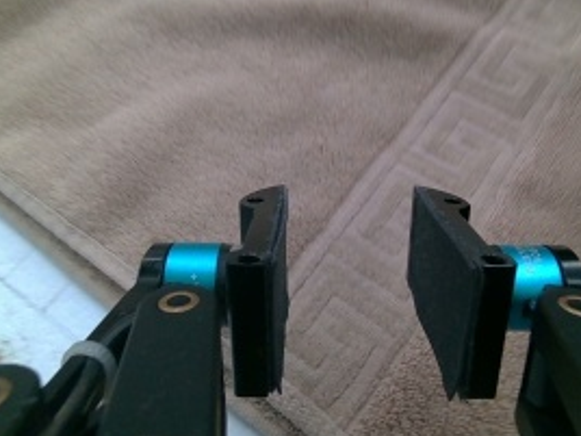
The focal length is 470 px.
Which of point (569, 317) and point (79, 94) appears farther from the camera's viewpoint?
point (79, 94)

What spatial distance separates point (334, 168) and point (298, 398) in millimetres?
90

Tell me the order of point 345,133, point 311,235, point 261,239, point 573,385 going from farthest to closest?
point 345,133 → point 311,235 → point 261,239 → point 573,385

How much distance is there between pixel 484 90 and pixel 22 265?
0.206 metres

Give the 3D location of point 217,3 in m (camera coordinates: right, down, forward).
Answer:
(-0.038, -0.113, 0.245)

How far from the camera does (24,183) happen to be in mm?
199

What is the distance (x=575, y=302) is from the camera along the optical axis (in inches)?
2.74

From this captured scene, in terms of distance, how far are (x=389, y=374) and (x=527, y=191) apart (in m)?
0.089

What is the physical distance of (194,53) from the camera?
23.0cm

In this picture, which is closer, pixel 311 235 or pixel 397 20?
pixel 311 235

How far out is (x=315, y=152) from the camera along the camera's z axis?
197 millimetres

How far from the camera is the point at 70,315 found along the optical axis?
0.556ft

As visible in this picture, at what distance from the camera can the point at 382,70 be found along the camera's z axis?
0.219m

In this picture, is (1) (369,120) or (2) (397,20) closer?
(1) (369,120)

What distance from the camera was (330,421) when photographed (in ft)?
0.469

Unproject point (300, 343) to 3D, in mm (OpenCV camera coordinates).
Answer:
(3, 41, 157)

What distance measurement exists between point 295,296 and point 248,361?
88 mm

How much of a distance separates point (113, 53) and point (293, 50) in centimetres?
8.8

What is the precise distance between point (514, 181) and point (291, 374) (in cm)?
11.2

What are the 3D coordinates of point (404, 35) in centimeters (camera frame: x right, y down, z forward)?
(5.7, -9.1, 23.0)

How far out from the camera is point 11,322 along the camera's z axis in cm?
17.0

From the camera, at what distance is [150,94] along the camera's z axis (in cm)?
21.9

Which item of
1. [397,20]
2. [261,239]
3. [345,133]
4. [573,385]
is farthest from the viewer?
[397,20]
